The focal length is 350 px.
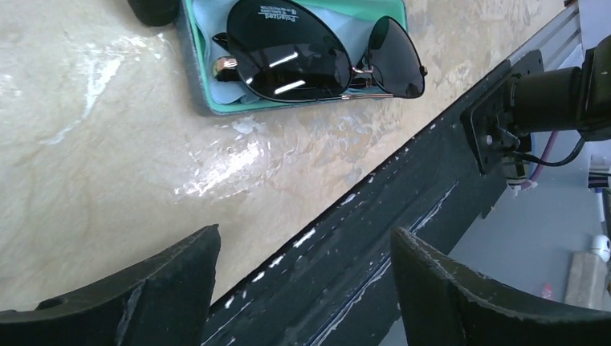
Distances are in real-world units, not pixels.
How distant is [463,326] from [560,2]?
0.614 metres

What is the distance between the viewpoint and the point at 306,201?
21.7 cm

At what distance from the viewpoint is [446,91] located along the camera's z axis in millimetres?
311

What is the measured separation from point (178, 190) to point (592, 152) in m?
0.714

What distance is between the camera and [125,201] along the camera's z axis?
0.511 ft

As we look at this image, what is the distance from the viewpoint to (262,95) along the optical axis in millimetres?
157

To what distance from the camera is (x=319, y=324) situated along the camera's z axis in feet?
0.718

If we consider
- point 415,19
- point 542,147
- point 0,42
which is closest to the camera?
point 0,42

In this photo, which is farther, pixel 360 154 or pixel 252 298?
pixel 360 154

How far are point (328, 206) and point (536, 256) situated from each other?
0.371m

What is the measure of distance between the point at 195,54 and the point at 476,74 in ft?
0.979

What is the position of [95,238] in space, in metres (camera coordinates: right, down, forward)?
(-0.089, 0.028, 0.149)

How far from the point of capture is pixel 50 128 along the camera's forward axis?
139 millimetres

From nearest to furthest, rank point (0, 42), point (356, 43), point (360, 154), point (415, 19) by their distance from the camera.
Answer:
point (0, 42), point (356, 43), point (360, 154), point (415, 19)

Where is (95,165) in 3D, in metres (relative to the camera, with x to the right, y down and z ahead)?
(-0.088, -0.003, 0.148)

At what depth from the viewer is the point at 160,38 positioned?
0.532ft

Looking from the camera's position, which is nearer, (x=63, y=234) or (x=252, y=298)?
(x=63, y=234)

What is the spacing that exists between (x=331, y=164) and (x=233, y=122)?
7.4 cm

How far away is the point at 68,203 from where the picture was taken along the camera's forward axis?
144 millimetres

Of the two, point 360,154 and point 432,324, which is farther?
point 360,154

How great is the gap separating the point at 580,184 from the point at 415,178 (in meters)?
0.460

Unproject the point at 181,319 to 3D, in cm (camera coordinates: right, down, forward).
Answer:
(-3.8, 4.6, 10.8)

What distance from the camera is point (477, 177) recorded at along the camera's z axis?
0.335 meters
